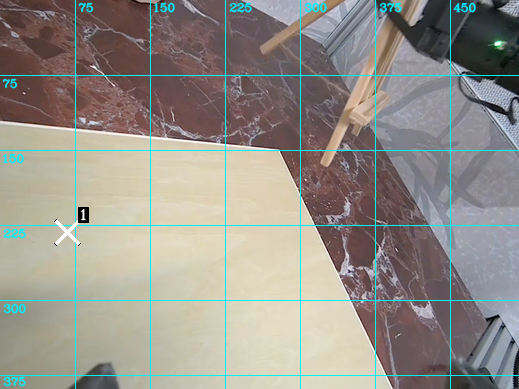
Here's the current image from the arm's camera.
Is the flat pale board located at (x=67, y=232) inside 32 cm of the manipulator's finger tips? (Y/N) Y
